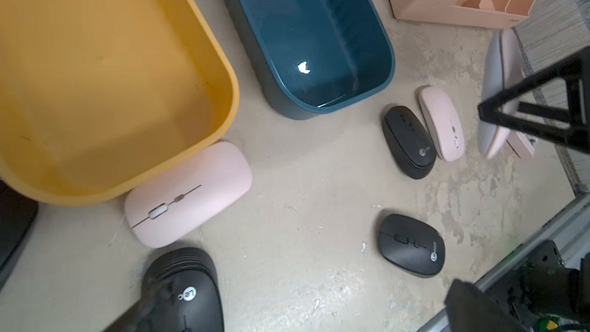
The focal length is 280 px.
> I need the black mouse at (412, 243) at the dark teal plastic bin at (307, 23). Do I move it left or right in the picture?
left
> Is the black mouse at (412, 243) less than 8 cm in width? Reply YES or NO.
YES
> in the picture, is the dark teal plastic bin at (307, 23) down or up relative to the black mouse at (412, 243)?
up
